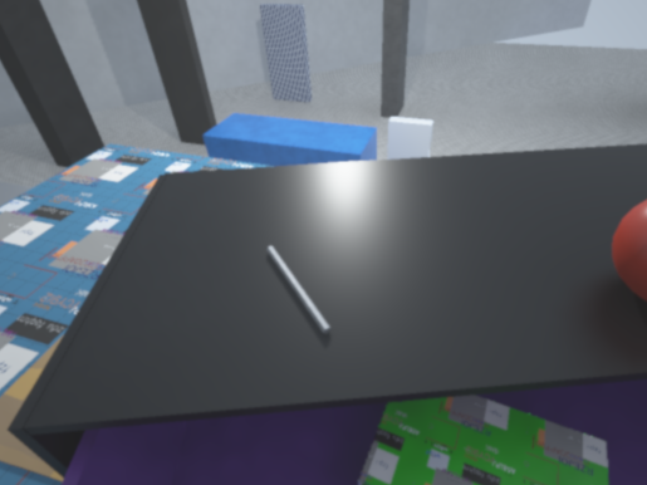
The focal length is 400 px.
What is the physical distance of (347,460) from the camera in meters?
0.32

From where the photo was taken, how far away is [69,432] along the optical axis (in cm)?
23.0

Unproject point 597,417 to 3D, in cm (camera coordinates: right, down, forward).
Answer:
(23.3, 14.8, 32.5)

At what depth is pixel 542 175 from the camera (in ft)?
1.11

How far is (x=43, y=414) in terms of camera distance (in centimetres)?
20.4

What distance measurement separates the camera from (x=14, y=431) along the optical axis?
200mm

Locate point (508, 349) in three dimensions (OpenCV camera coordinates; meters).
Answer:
(0.099, 0.057, 0.207)

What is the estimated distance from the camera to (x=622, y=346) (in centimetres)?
20.3

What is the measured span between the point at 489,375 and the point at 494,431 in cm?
12.5

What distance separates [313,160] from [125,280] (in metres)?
1.33

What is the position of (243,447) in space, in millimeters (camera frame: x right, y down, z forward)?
(-65, 168, 336)

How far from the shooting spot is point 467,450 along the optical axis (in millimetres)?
281

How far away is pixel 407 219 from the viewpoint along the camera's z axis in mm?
302

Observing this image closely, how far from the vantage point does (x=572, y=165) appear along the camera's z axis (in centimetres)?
34.8
